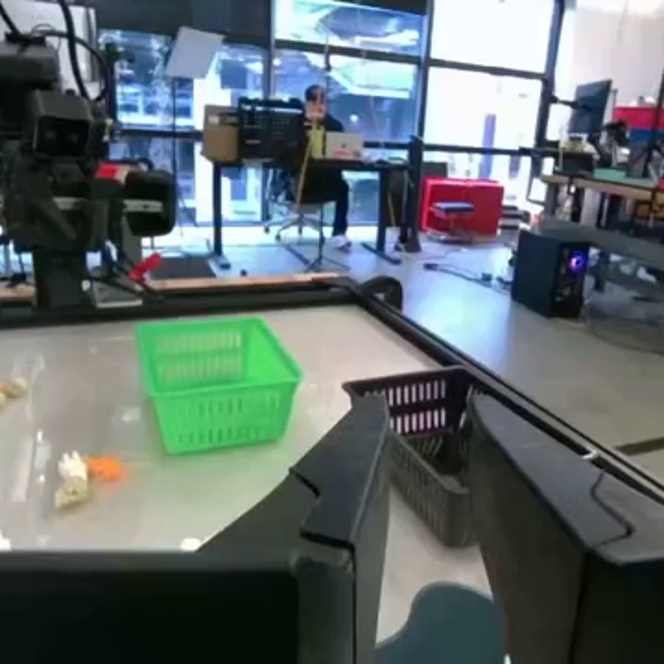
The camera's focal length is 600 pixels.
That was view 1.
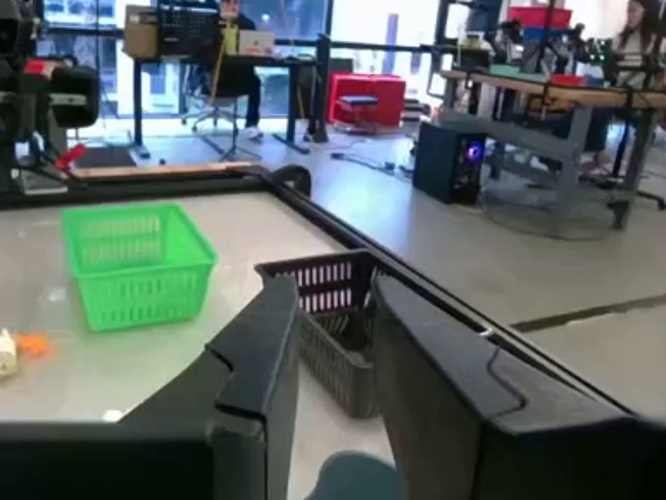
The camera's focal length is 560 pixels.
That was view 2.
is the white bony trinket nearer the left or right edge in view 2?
Left.
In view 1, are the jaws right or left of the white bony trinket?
Right.
